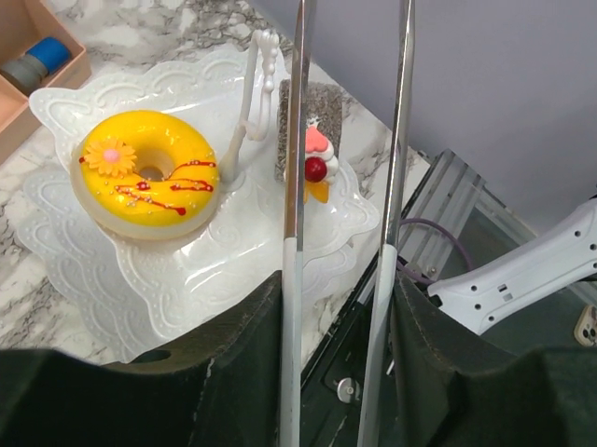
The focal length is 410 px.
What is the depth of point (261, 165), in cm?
24.8
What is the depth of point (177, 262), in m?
0.21
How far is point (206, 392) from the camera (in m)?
0.06
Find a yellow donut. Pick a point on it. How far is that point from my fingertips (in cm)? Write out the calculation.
Where the fingertips would meet: pixel (339, 279), depth: about 14.9 cm
Yellow donut: pixel (145, 171), depth: about 20.0 cm
Forward = object depth - fingertip depth = 20.0 - 14.9 = 5.1 cm
Right of the fingertips: about -9.9 cm
Down from the fingertips: about -4.7 cm
Total distance = sqrt(forward^2 + right^2 + down^2) = sqrt(5.1^2 + (-9.9)^2 + (-4.7)^2) = 12.1 cm
